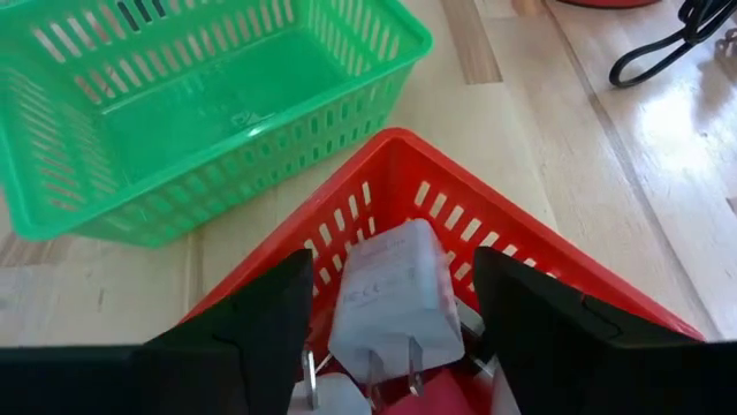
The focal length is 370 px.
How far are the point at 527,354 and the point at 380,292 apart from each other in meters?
0.05

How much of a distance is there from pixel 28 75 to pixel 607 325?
0.704 feet

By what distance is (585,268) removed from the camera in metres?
0.10

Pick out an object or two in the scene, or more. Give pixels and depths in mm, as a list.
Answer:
- white plug block (396, 293): 118 mm

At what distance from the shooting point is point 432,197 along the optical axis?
0.13m

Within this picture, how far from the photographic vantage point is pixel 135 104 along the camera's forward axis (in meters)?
0.20

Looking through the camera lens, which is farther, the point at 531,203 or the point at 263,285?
the point at 531,203

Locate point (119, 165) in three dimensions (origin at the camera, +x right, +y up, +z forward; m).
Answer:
(-0.121, 0.020, 0.180)

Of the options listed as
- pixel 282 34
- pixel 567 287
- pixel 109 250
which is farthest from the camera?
pixel 282 34

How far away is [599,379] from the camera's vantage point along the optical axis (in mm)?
58

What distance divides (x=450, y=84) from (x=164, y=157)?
156mm

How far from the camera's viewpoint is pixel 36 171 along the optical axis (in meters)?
0.12

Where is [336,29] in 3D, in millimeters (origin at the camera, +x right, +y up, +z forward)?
(-17, 92, 194)

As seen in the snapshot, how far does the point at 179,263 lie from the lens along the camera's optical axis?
0.16m

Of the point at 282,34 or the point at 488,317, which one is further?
the point at 282,34

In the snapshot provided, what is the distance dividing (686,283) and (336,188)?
16.8 cm

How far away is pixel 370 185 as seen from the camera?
0.438ft

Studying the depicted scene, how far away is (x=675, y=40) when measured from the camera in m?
0.20
